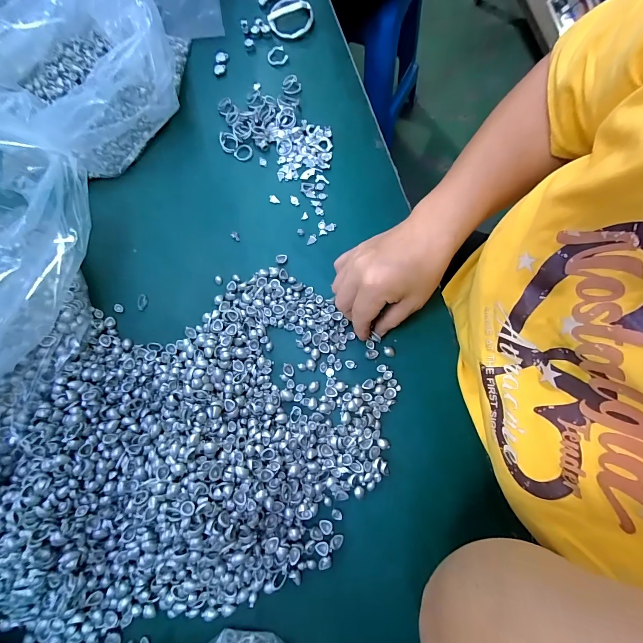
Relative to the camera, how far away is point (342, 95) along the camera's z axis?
39.7cm

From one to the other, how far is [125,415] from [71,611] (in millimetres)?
156

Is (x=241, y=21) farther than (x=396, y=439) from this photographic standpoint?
Yes

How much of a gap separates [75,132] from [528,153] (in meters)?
0.447

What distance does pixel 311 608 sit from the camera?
0.267 meters

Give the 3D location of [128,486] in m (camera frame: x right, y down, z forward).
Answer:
(-0.164, 0.141, 0.276)

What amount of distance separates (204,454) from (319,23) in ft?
1.770

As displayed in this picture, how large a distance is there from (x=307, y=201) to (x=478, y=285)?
21.7 centimetres

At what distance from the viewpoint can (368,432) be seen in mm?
295

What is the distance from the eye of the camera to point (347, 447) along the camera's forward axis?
29.2 centimetres

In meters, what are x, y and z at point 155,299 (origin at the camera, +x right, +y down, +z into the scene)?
(-0.180, -0.024, 0.351)

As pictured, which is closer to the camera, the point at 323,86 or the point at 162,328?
the point at 162,328

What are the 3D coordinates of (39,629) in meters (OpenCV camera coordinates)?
(-0.227, 0.249, 0.264)

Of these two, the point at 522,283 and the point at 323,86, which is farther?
the point at 323,86

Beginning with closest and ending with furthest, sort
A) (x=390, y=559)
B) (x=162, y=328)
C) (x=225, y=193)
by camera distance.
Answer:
1. (x=390, y=559)
2. (x=162, y=328)
3. (x=225, y=193)

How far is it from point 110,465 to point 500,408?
0.318 meters

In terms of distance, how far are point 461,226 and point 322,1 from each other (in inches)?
16.00

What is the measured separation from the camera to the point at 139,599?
275 mm

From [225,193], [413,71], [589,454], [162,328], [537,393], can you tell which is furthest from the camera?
[413,71]

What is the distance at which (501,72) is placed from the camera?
1121 mm

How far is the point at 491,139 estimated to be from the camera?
0.876 feet

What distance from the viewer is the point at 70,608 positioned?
266 millimetres

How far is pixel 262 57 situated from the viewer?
41.8 centimetres
